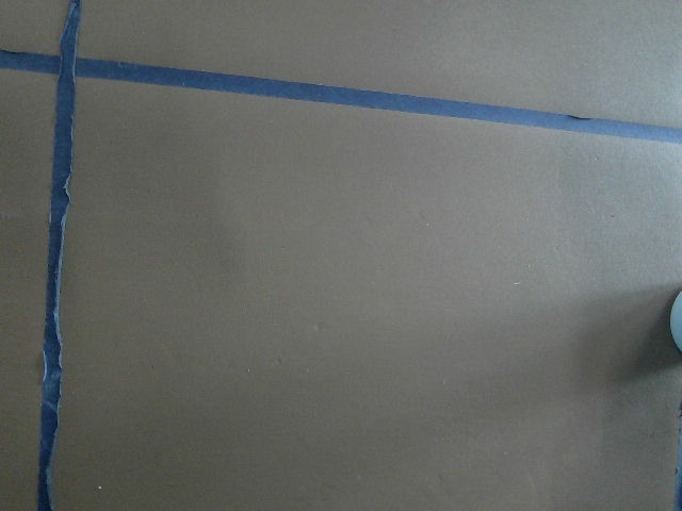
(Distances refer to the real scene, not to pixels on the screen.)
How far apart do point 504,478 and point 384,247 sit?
166 millimetres

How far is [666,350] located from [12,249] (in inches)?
15.83

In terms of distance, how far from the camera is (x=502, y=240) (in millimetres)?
308

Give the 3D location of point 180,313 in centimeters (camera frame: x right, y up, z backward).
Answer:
(-8.8, -3.0, -27.2)

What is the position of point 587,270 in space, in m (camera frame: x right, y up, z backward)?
(0.159, -0.008, -0.320)

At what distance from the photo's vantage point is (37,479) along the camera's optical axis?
259mm

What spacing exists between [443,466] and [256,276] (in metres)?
0.163

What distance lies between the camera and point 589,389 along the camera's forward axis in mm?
322

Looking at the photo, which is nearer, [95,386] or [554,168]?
[95,386]

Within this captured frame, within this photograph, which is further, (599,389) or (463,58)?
(599,389)

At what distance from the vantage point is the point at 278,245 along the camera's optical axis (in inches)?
11.07

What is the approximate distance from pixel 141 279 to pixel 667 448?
0.357 meters

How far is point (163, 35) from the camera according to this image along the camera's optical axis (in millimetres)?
267

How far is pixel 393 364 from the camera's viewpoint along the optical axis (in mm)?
296

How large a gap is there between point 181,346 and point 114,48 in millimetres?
164

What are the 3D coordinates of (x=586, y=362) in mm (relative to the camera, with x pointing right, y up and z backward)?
(159, -68, -321)

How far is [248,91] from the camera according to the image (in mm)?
276

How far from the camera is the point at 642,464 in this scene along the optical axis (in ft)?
1.087

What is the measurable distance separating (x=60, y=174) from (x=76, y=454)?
14.8 centimetres

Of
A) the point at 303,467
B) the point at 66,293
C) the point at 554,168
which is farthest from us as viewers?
the point at 554,168

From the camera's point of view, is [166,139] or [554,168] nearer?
[166,139]

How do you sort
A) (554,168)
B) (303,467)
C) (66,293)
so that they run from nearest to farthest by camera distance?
(66,293)
(303,467)
(554,168)

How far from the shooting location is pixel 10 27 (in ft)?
0.830
